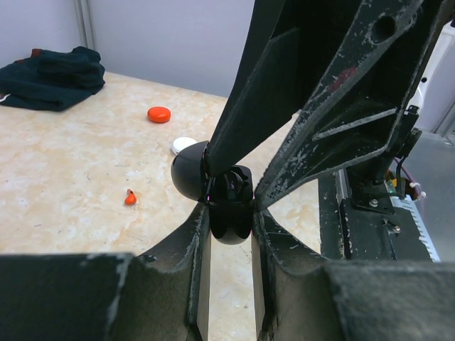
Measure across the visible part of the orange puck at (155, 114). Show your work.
Real span ~ 4.7 cm
Endpoints: (147, 114), (170, 114)
Span in the image = 170 - 147 = 23 px
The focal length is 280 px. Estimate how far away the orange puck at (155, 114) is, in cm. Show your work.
Distance from the camera = focal length * real span / span in the image = 280 * 4.7 / 23 = 57.2 cm
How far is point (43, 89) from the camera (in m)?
0.556
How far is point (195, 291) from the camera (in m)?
0.076
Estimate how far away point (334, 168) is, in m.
0.134
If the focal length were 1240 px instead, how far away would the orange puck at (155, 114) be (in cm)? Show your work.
Distance from the camera = focal length * real span / span in the image = 1240 * 4.7 / 23 = 253.4 cm
